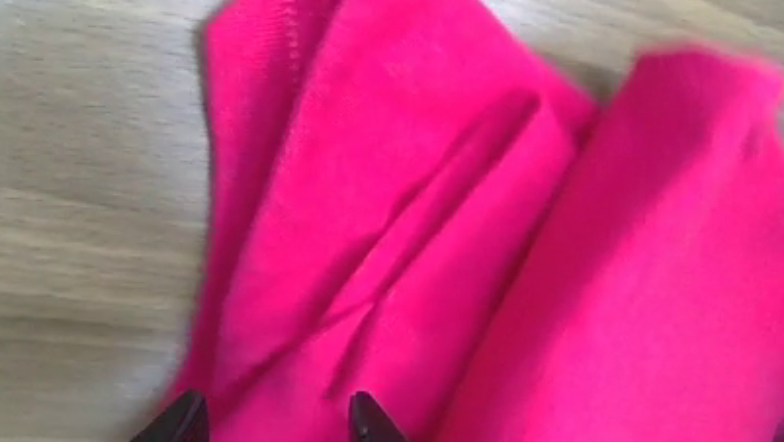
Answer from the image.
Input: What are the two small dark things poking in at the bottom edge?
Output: The gripper's fingertips
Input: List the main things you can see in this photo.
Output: Bright pink fabric, wood-grain surface, dark gripper tips
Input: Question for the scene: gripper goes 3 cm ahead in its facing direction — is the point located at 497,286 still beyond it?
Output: yep
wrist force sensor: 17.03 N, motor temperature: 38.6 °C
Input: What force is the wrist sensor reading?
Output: The wrist force sensor reads 17.03 N.
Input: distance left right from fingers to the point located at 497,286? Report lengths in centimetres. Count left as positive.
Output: -5.8
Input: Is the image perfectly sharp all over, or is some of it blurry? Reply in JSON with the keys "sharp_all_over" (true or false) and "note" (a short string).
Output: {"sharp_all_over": false, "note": "parts of the picture look soft and blurry"}
